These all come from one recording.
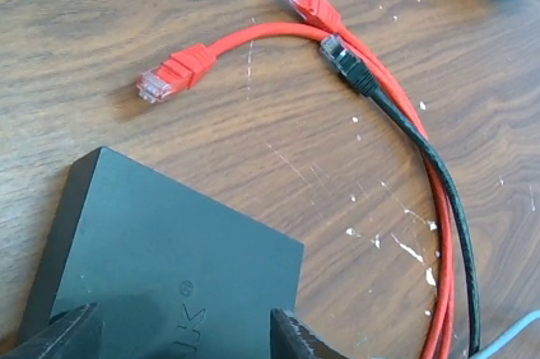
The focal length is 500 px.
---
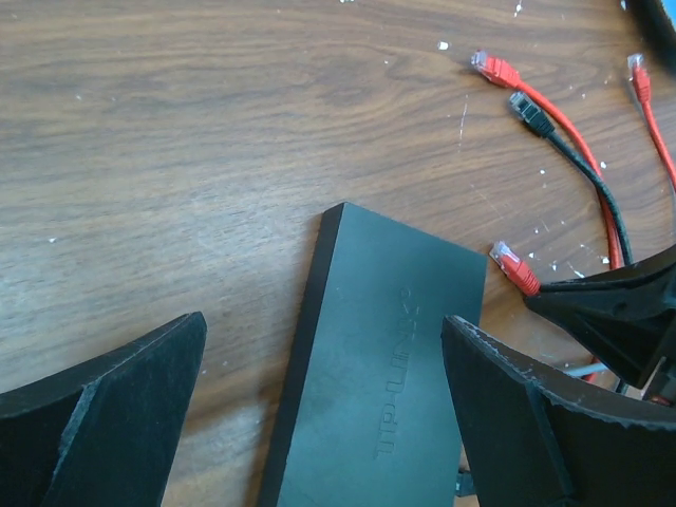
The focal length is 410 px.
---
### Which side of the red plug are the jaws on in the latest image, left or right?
left

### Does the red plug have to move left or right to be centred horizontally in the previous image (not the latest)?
right

